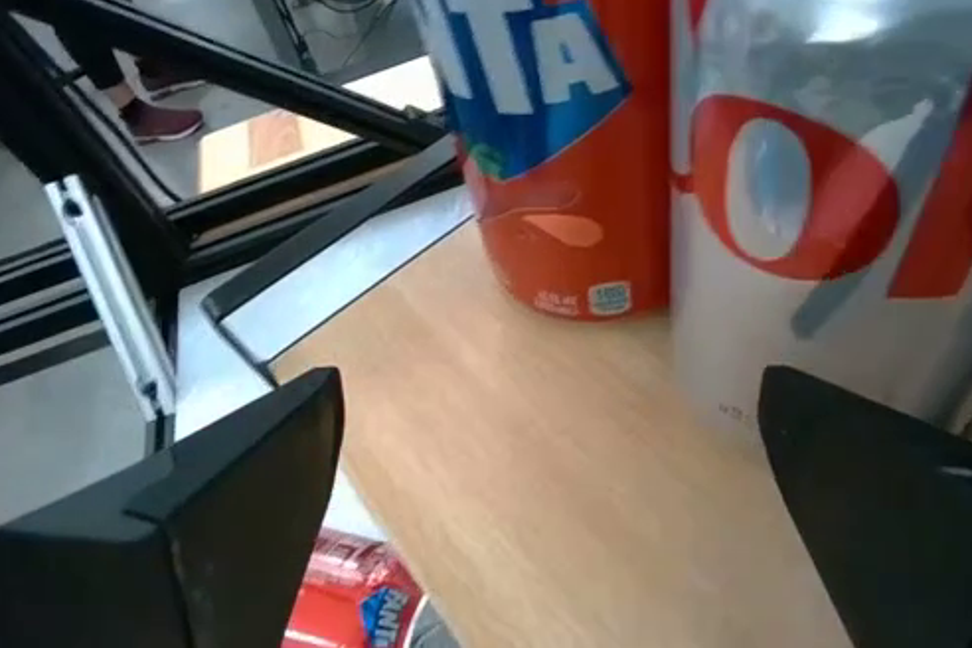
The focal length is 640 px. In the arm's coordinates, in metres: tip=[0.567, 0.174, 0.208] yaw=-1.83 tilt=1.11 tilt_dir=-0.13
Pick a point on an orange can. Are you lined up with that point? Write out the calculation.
Orange can: at (546, 119)
Spot straight below the gripper: (600, 524)
Gap right in the image ~ 0.005 m (measured parallel to the ground, though from here the point appears left of the landing spot)
Gap up in the image ~ 0.051 m
Image right, in the arm's axes = (cos(yaw), sin(yaw)) = (cos(-1.83), sin(-1.83)) = (-0.256, -0.967)
Image up, in the arm's axes = (-sin(yaw), cos(yaw)) = (0.967, -0.256)
Move = gap right * image right + gap up * image up = 0.005 * (-0.256, -0.967) + 0.051 * (0.967, -0.256) = (0.048, -0.018) m
New position = tip + move = (0.567, 0.174) + (0.048, -0.018) = (0.615, 0.156) m
Distance to move = sqrt(0.048**2 + (-0.018)**2) = 0.051 m
Lined up (within 0.02 m)? 0.051 >= 0.02, so no
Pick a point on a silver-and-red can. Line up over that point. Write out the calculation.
Silver-and-red can: at (856, 176)
Spot straight below the gripper: (600, 524)
Gap right in the image ~ 0.046 m
Gap up in the image ~ 0.007 m
Image right, in the arm's axes = (cos(yaw), sin(yaw)) = (cos(-1.83), sin(-1.83)) = (-0.256, -0.967)
Image up, in the arm's axes = (-sin(yaw), cos(yaw)) = (0.967, -0.256)
Move = gap right * image right + gap up * image up = 0.046 * (-0.256, -0.967) + 0.007 * (0.967, -0.256) = (-0.005, -0.046) m
New position = tip + move = (0.567, 0.174) + (-0.005, -0.046) = (0.562, 0.128) m
Distance to move = sqrt((-0.005)**2 + (-0.046)**2) = 0.046 m
Lined up before moving (within 0.02 m)? 0.046 >= 0.02, so no
